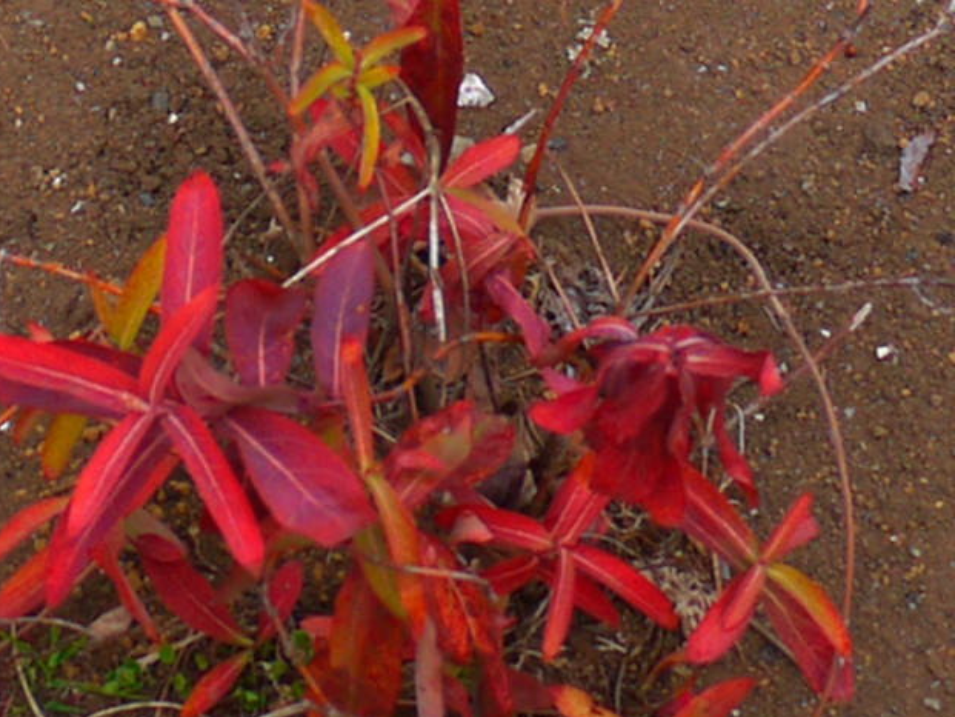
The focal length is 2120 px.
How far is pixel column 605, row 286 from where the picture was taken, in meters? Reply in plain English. 0.711m, roughly.
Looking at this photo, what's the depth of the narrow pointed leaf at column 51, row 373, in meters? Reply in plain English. The camera is 0.497m from the narrow pointed leaf at column 51, row 373.
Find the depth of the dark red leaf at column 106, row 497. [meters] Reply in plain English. Around 0.493m.
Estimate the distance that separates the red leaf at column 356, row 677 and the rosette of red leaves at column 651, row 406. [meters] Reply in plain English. Estimated: 0.108m.
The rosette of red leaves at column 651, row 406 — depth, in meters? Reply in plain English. 0.494m.
